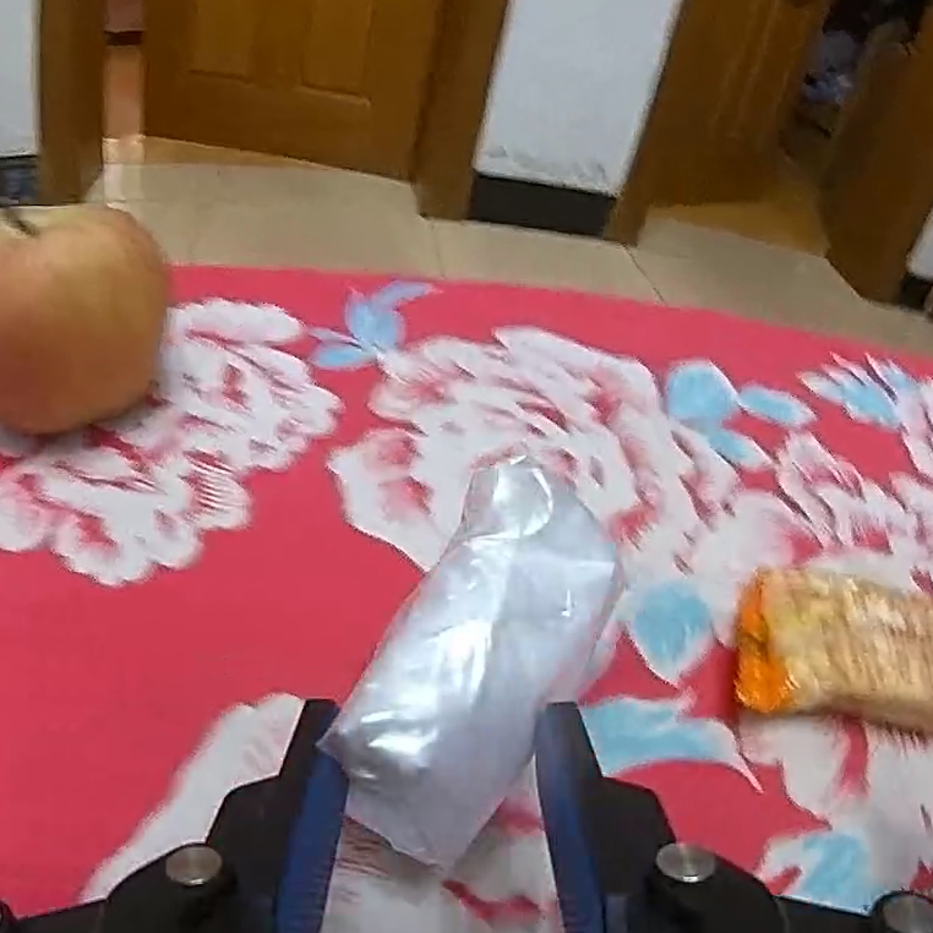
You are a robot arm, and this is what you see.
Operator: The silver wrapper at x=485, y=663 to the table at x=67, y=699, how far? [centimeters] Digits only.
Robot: 9.4
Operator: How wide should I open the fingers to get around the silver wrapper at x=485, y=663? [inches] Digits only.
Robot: 1.1
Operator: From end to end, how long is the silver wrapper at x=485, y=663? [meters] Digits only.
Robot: 0.070
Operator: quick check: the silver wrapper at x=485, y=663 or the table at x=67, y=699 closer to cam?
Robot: silver wrapper
